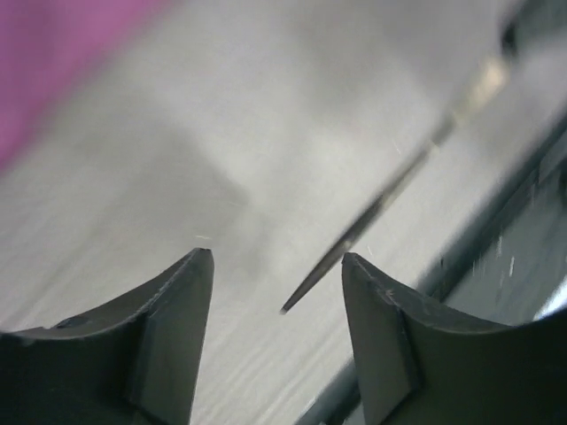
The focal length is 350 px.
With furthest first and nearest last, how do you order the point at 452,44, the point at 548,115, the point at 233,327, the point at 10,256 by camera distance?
the point at 548,115, the point at 452,44, the point at 233,327, the point at 10,256

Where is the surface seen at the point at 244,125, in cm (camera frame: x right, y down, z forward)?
(-2.9, -6.5, 25.4)

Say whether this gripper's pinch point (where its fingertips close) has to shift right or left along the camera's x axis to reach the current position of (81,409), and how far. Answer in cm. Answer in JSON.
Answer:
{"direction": "left", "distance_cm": 3.0}

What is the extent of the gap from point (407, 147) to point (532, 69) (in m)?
0.15

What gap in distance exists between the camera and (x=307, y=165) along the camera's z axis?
0.27 meters

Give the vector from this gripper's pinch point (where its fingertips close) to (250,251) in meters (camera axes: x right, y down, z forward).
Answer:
(-0.023, 0.011, 0.120)

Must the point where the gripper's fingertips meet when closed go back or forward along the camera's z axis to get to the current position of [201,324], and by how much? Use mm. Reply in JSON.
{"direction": "back", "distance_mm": 22}

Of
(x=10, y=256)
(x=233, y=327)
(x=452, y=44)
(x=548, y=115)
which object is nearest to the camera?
(x=10, y=256)

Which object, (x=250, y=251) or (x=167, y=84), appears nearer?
(x=167, y=84)

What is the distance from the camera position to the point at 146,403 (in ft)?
0.25

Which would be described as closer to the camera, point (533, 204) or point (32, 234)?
point (32, 234)

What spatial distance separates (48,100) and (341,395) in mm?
324

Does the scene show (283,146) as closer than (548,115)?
Yes

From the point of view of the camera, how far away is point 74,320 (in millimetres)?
77

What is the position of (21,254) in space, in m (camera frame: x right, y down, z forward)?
(-0.171, 0.026, 0.223)

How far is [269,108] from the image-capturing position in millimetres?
257

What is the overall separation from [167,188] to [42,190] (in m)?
0.08

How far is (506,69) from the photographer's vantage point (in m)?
0.32

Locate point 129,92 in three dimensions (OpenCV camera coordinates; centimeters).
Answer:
(-10.2, -8.1, 22.9)

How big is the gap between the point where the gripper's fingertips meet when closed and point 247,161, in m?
0.13

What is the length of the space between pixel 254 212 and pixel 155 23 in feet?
0.47

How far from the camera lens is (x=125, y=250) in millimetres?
242

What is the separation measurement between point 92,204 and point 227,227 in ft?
0.30

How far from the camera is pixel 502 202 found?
34.2 cm

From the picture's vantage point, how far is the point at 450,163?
12.30 inches

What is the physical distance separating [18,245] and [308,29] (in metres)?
0.25

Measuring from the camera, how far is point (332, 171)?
0.28m
